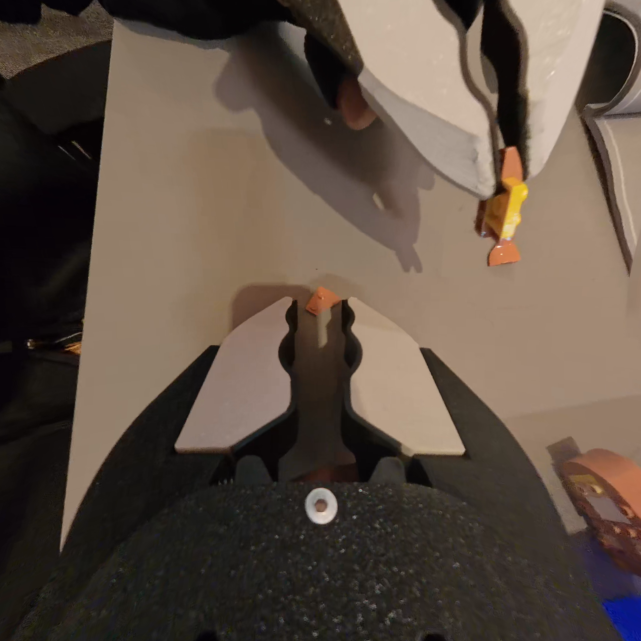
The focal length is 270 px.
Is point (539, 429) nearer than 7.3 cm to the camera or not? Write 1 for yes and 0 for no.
0
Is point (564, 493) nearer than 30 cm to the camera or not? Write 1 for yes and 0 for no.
1
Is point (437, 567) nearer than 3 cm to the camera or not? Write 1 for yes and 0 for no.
0
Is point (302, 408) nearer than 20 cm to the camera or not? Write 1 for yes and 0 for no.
1
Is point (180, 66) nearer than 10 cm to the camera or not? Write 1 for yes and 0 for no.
0
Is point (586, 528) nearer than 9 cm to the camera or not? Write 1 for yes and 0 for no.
0
